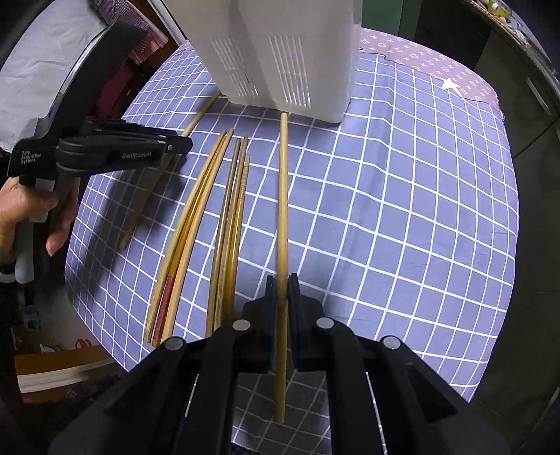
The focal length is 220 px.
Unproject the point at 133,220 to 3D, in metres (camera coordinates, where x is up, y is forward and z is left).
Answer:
(0.013, 0.209, 0.168)

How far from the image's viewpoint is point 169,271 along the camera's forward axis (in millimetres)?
183

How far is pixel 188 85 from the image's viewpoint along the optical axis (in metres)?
0.240

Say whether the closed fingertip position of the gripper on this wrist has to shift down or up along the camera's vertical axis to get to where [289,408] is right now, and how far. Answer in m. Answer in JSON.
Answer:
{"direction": "down", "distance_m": 0.119}

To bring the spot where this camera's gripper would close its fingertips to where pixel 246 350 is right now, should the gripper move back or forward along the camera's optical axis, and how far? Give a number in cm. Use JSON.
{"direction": "back", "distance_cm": 5.9}

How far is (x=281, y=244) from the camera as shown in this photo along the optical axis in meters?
0.137

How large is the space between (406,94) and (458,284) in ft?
0.680

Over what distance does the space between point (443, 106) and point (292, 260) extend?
0.824 ft

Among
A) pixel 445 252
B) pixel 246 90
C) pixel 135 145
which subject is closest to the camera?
pixel 135 145

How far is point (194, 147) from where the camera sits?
20.9cm

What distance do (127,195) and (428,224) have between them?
32.5 centimetres

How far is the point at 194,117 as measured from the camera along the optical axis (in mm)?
221

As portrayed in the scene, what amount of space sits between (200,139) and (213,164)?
4.5 centimetres

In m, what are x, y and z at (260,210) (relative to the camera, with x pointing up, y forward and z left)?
(0.018, 0.180, 0.014)

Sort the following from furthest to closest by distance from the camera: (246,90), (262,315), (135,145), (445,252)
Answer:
(246,90) → (445,252) → (135,145) → (262,315)

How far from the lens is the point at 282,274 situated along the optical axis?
0.131m

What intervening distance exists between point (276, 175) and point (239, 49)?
0.380 ft

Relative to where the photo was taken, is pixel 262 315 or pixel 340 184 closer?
pixel 262 315

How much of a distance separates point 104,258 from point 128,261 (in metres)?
0.056

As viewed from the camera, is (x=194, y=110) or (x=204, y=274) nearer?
(x=204, y=274)

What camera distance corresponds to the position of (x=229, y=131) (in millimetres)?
200

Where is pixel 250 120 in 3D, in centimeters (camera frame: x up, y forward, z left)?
(11.5, 20.2, 2.9)

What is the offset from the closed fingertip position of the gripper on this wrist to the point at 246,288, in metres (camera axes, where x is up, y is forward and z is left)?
(-0.010, 0.041, 0.027)

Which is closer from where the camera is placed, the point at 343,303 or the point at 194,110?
the point at 343,303

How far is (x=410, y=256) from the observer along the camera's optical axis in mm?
150

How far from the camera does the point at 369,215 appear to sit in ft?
0.533

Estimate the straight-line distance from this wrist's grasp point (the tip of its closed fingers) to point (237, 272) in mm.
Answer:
57
